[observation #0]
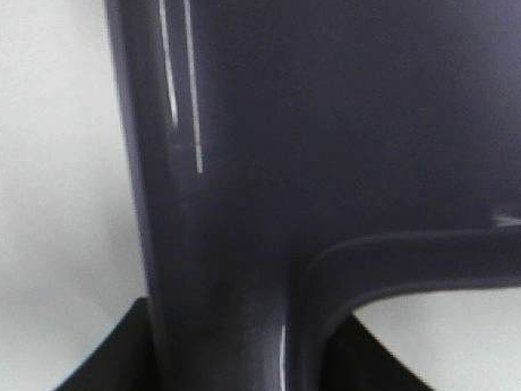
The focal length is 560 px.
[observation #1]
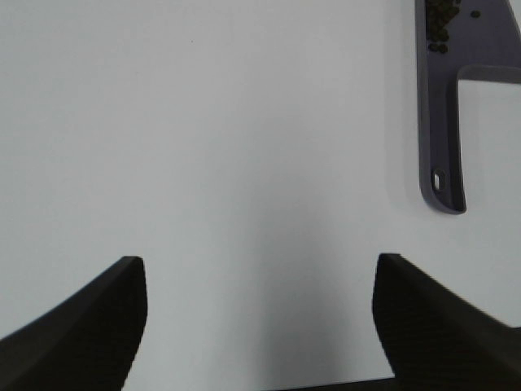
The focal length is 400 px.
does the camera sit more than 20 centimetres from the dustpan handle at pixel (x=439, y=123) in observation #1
yes

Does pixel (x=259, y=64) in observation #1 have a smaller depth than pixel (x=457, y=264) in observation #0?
no

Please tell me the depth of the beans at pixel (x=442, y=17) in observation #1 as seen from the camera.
roughly 39.1 centimetres

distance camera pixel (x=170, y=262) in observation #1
roughly 33.3 centimetres

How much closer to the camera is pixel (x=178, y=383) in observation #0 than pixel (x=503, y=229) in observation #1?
20.7 centimetres

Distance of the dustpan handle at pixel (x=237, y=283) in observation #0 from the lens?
roughly 12.9 centimetres

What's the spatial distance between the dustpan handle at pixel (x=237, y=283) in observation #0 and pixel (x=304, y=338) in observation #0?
roughly 1.9 centimetres

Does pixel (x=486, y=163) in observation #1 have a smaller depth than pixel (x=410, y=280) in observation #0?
no

